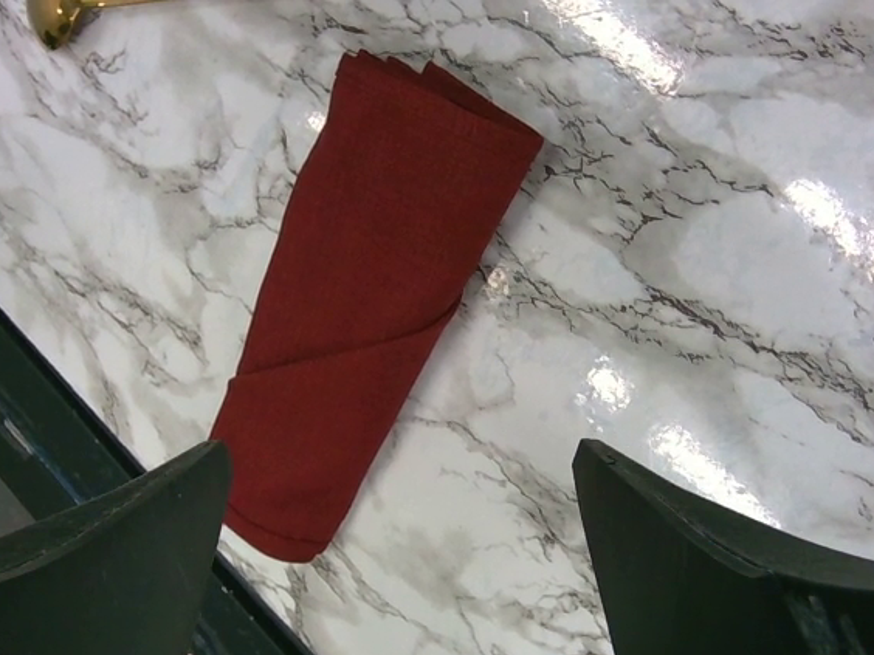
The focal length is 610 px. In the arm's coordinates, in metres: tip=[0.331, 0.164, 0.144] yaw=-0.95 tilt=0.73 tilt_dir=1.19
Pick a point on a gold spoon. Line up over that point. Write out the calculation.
Gold spoon: at (56, 31)
Where the gripper would land: (539, 345)
Error right in the image ≈ -0.263 m
Error up in the image ≈ 0.150 m
Image right, in the arm's axes = (cos(yaw), sin(yaw)) = (cos(-0.95), sin(-0.95)) = (0.582, -0.813)
Image up, in the arm's axes = (-sin(yaw), cos(yaw)) = (0.813, 0.582)
Move = error right × image right + error up × image up = -0.263 × (0.582, -0.813) + 0.150 × (0.813, 0.582) = (-0.031, 0.301) m
Goal = tip + move = (0.331, 0.164) + (-0.031, 0.301) = (0.300, 0.465) m
Length of the move = √((-0.031)² + 0.301²) = 0.303 m
Lined up to begin with (within 0.02 m)? 0.303 ≥ 0.02, so no
